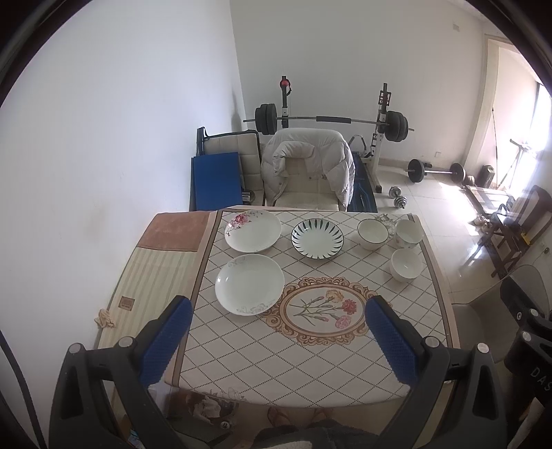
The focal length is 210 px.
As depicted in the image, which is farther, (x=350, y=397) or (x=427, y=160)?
(x=427, y=160)

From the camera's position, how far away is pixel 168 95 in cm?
79.8

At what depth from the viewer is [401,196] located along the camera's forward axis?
1.741 m

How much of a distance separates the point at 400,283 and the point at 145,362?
0.679m

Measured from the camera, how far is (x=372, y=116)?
189.9 centimetres

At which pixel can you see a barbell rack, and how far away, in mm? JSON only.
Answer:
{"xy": [331, 119], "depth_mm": 1714}

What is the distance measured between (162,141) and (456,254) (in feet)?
7.570

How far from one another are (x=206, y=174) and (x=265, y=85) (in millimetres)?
1391

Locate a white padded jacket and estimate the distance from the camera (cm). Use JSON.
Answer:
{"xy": [309, 162], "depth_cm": 119.1}

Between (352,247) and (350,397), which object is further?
(352,247)

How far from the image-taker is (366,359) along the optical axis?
439 millimetres

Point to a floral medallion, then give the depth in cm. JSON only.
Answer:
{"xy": [323, 307], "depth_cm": 55.3}

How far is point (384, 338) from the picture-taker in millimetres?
85

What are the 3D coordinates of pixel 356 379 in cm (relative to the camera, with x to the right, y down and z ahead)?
(19.7, 35.9, 40.7)

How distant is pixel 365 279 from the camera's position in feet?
1.959

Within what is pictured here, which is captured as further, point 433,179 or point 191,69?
point 433,179

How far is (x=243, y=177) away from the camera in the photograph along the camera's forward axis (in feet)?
4.455

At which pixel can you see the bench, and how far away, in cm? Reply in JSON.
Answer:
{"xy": [242, 363], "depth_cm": 46.4}

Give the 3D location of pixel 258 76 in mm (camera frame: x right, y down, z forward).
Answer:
(-188, -1643, 1748)

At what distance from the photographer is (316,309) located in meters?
0.552

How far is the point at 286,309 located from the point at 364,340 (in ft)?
0.764
